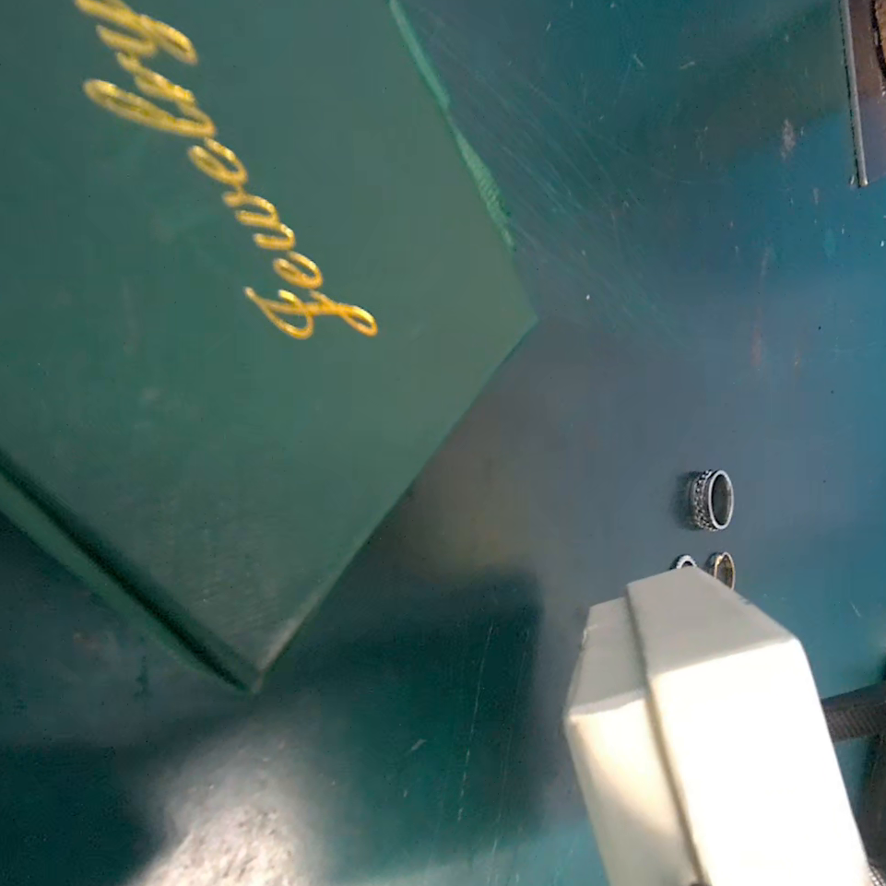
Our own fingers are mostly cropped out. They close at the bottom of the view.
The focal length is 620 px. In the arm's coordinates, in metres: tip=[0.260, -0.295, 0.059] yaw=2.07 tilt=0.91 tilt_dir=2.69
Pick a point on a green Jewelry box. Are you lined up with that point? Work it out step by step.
Green Jewelry box: at (46, 236)
Going straight down, the gripper lands at: (330, 797)
Gap right in the picture: about -0.055 m
Gap up in the picture: about 0.079 m
Picture right, in the arm's axes = (cos(yaw), sin(yaw)) = (cos(2.07), sin(2.07)) = (-0.479, 0.878)
Picture up, in the arm's axes = (-sin(yaw), cos(yaw)) = (-0.878, -0.479)
Move = gap right * picture right + gap up * picture up = -0.055 * (-0.479, 0.878) + 0.079 * (-0.878, -0.479) = (-0.043, -0.086) m
Target = tip + move = (0.260, -0.295) + (-0.043, -0.086) = (0.217, -0.381) m
Length of the move = sqrt((-0.043)^2 + (-0.086)^2) = 0.096 m
Lined up (within 0.02 m)? 0.096 >= 0.02, so no
